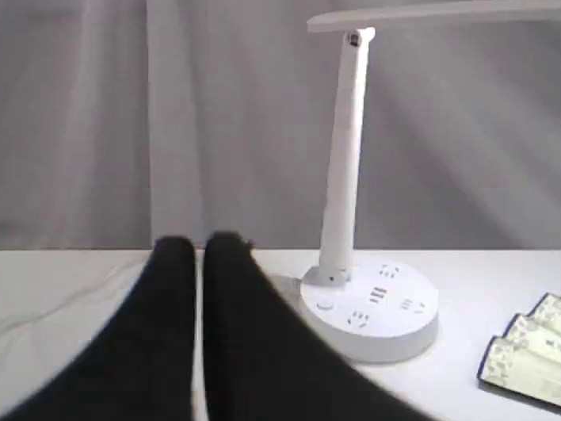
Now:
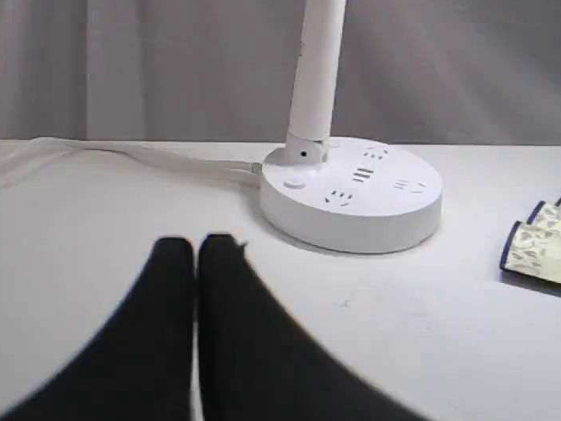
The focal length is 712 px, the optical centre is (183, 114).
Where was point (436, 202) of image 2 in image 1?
[433, 320]
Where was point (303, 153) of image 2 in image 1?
[331, 278]
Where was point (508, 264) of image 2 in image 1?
[483, 375]
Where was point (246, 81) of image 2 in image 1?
[290, 143]
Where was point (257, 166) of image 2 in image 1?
[297, 282]
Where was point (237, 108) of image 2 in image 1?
[283, 166]
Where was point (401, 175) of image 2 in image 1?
[407, 294]
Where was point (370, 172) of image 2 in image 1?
[384, 291]
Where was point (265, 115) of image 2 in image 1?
[308, 172]
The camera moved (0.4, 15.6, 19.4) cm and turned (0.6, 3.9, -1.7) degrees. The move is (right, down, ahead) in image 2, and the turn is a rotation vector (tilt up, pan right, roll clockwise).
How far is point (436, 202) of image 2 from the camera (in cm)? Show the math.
Same point in image 1: (433, 320)
Lens distortion: small
Corrected for the turn = (433, 320) rotated by (-0.6, -3.9, 1.7) degrees = (374, 330)
Parallax in y = 330 - 202 = 128 px
Pixels from centre = 330 - 114 = 216 px
Depth = (focal length * move down - pixels from centre * move ahead) / parallax = (712 * 15.6 - 216 * 19.4) / 128 = (11107.2 - 4190.4) / 128 = 6916.8 / 128 = 54.0 cm
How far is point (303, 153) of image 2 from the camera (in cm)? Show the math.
Same point in image 1: (331, 278)
Lens distortion: small
Corrected for the turn = (331, 278) rotated by (-0.6, -3.9, 1.7) degrees = (276, 288)
Parallax in y = 288 - 153 = 135 px
Pixels from centre = 288 - 114 = 174 px
Depth = (focal length * move down - pixels from centre * move ahead) / parallax = (712 * 15.6 - 174 * 19.4) / 135 = (11107.2 - 3375.6) / 135 = 7731.6 / 135 = 57.3 cm
